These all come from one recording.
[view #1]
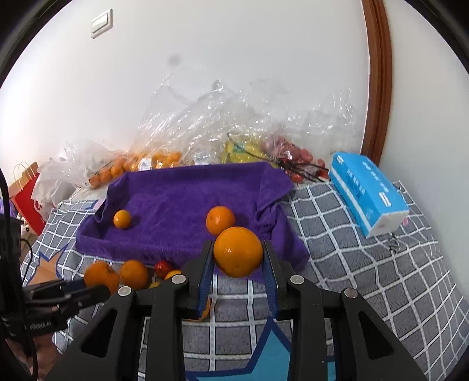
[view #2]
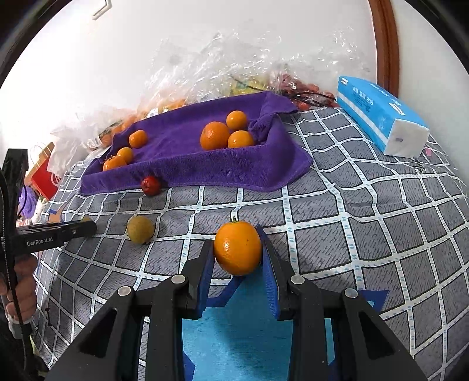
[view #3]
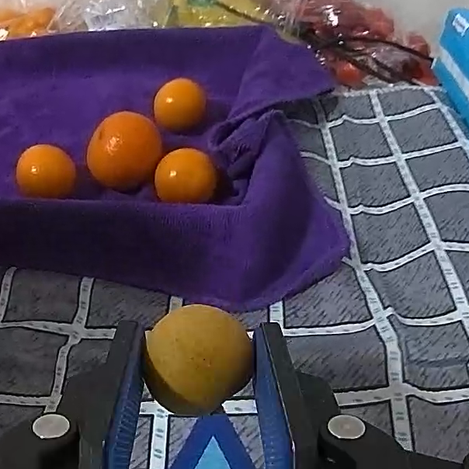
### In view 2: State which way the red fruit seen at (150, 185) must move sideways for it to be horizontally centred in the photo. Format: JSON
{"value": "right"}

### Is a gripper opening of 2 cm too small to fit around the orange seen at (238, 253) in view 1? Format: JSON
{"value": true}

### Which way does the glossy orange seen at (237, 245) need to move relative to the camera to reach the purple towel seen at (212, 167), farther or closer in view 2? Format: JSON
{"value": "farther"}

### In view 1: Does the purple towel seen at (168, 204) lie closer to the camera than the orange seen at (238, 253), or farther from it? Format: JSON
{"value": "farther"}

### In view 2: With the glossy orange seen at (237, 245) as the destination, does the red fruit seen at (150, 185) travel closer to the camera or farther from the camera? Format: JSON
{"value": "closer"}

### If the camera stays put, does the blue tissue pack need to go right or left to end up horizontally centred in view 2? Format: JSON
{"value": "left"}

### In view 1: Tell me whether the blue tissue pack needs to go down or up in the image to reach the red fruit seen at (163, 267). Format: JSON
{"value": "down"}

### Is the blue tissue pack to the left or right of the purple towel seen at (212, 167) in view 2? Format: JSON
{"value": "right"}

